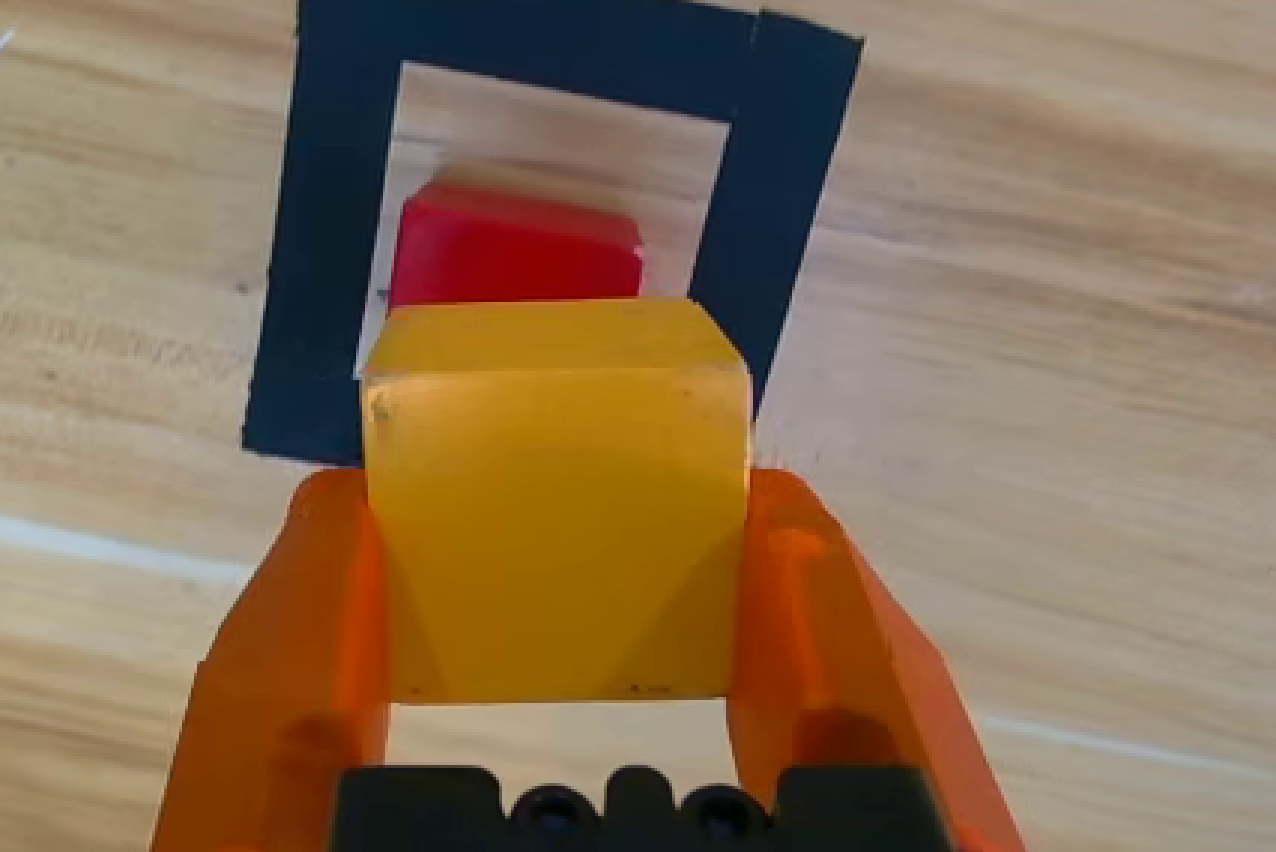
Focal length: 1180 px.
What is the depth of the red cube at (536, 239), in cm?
20.2
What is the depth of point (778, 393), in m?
0.235
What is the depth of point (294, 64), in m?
0.219
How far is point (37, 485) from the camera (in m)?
0.250
